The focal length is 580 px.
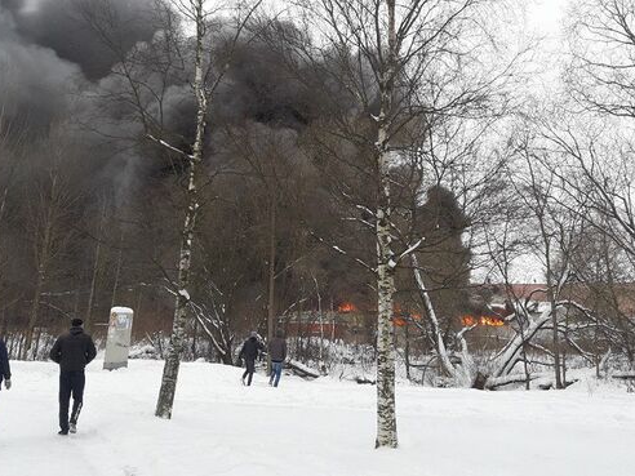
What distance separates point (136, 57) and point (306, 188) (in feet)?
20.9

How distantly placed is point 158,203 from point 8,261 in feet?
22.8

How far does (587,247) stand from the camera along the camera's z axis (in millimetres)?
22056

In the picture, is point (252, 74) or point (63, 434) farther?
point (252, 74)

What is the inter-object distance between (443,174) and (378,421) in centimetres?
312

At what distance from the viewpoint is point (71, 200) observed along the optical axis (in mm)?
22672

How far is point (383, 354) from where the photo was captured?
6.50 m

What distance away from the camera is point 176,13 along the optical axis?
877cm

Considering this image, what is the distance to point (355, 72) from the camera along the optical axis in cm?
710

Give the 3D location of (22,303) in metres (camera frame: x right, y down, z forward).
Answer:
(-12.35, 2.76, 24.49)

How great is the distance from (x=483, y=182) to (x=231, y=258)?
17411mm

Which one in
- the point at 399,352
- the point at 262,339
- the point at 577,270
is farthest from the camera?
the point at 399,352

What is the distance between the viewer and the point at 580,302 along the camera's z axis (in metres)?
26.4

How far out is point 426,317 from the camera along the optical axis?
20115mm

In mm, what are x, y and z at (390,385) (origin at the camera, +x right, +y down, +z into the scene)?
(820, 1651, 6511)

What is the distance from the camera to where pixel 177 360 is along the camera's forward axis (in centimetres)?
819

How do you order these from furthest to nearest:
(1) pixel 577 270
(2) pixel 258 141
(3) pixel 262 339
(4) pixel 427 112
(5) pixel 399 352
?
(5) pixel 399 352, (3) pixel 262 339, (1) pixel 577 270, (2) pixel 258 141, (4) pixel 427 112

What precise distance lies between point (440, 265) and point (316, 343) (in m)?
9.30

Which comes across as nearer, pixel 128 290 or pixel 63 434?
pixel 63 434

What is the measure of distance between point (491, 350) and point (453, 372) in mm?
9290

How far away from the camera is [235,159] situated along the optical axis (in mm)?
13499

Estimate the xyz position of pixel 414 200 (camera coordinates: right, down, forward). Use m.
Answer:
(1.23, -0.47, 7.29)

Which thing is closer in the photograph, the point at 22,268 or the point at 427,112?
the point at 427,112
